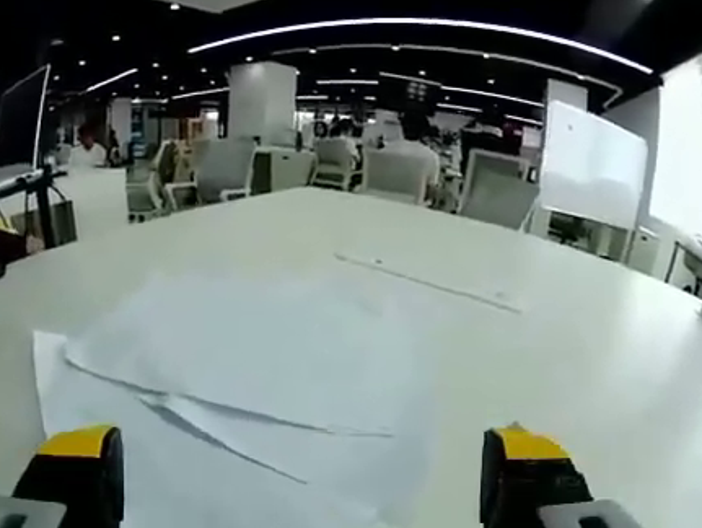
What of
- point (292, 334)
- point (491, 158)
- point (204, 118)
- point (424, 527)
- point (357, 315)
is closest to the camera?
point (424, 527)

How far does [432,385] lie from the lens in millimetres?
283

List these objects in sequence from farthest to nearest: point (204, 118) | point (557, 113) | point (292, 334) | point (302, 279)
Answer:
point (204, 118) > point (557, 113) > point (302, 279) > point (292, 334)

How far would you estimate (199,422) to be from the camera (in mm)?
203

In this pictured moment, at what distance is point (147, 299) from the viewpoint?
35.3 cm

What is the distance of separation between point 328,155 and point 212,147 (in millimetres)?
1511

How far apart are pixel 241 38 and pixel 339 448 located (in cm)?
542.5

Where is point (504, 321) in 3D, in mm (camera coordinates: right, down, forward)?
(201, 72, 411)

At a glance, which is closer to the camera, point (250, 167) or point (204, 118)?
point (250, 167)

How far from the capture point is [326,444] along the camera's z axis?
0.686 feet

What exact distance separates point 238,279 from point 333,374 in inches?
8.53

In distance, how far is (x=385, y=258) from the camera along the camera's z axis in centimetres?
57.9

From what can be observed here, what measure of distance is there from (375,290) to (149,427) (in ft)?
1.06

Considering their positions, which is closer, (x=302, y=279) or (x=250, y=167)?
(x=302, y=279)

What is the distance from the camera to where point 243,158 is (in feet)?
7.79

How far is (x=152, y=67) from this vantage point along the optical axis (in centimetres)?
418.5

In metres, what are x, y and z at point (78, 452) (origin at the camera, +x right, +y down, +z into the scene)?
(-0.068, 0.048, 0.057)

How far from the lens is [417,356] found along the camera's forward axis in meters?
0.32

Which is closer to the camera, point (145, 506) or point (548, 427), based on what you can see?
point (145, 506)

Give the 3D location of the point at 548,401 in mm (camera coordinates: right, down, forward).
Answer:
(193, 125, 269)

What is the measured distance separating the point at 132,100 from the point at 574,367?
6049mm

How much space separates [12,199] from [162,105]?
4.00 metres

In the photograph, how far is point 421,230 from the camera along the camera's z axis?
78.5 centimetres
